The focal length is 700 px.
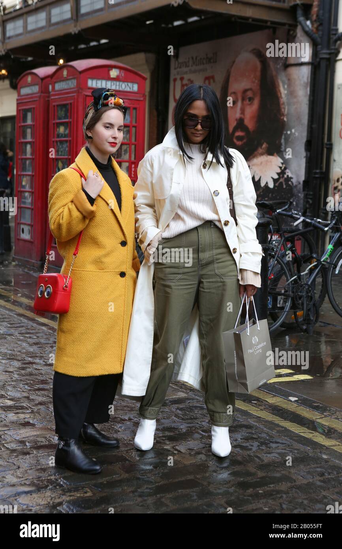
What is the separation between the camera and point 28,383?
503 cm

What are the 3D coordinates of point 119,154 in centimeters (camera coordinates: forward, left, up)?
(934, 68, 161)

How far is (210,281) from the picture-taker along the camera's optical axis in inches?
147

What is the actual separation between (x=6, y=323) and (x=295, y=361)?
9.64 feet

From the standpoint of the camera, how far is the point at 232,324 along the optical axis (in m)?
3.79

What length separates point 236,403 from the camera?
189 inches

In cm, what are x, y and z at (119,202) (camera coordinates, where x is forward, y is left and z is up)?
(360, 27, 37)

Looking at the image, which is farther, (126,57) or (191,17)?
(126,57)

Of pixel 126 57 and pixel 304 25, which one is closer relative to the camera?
pixel 304 25

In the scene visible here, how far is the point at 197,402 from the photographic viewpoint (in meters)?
4.77

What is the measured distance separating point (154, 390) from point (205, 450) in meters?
0.46

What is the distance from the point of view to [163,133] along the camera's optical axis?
1466 centimetres

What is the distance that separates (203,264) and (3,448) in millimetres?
1487

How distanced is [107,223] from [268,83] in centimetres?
889

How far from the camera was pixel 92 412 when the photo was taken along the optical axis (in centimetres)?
379

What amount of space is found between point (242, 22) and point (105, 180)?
957cm

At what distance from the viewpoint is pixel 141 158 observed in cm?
953

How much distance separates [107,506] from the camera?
10.3 feet

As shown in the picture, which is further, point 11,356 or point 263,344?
point 11,356

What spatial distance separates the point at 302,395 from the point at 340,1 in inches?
301

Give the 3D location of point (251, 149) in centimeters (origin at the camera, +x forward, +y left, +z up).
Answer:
(1209, -140, 216)

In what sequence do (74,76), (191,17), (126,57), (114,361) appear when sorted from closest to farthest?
1. (114,361)
2. (74,76)
3. (191,17)
4. (126,57)

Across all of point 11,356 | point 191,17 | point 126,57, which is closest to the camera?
point 11,356
